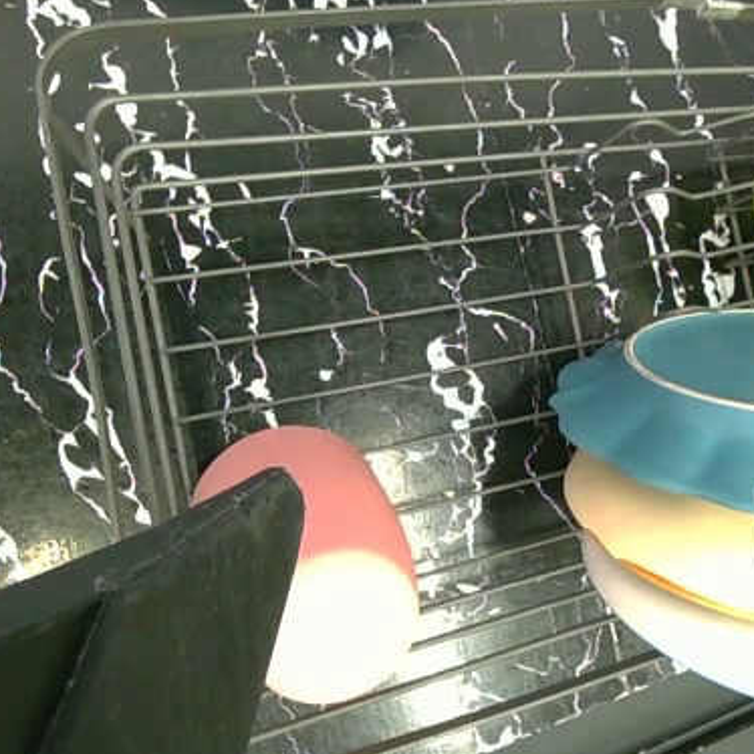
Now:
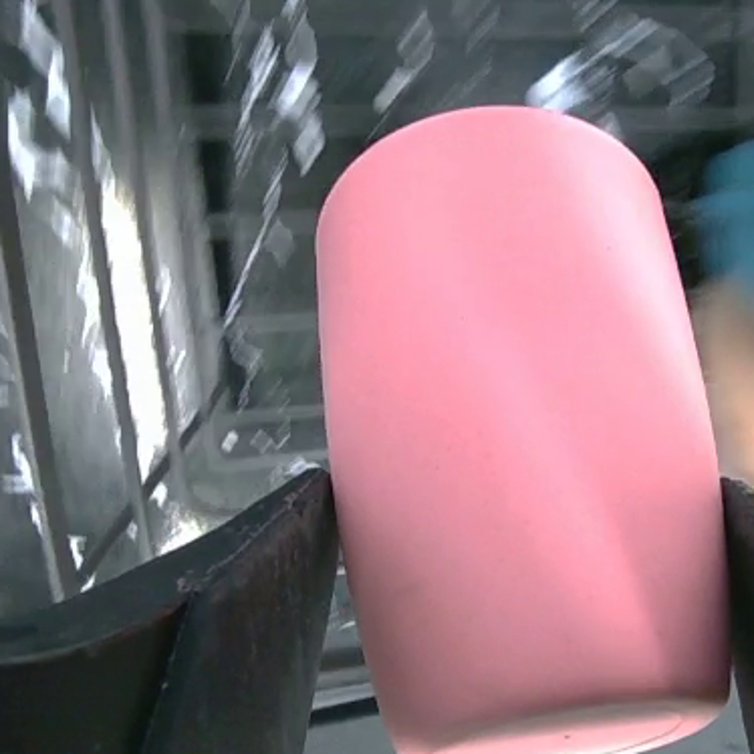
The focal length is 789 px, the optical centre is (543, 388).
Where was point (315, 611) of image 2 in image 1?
on the gripper
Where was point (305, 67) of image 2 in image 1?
[258, 383]
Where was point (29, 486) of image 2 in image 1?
hidden
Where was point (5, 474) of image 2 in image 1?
hidden
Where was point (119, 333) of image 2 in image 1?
hidden
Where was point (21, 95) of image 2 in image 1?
[64, 439]
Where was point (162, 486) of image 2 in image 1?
hidden
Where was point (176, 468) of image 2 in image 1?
hidden
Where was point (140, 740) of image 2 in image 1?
on the gripper
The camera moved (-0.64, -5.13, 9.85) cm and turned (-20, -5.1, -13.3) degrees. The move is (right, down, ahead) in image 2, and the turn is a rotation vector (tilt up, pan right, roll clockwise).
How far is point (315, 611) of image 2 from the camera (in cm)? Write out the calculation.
In image 1: it moves with the camera, so can't triangulate
Depth ≈ 12.6 cm
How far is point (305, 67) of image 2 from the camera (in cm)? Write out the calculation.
In image 1: (258, 383)
Lens distortion: small
With the camera's turn undone = (258, 383) rotated by (20, 5.1, 13.3) degrees = (358, 39)
Parallax in x = 358 − 305 = 53 px
Pixels from centre = 358 − 543 = -185 px
Depth = (focal length × move right − pixels from centre × move ahead) / parallax = (789 × (-0.64) − (-185) × 9.85) / 53 = (-504.96 − (-1822.25)) / 53 = 1317.29 / 53 = 24.9 cm
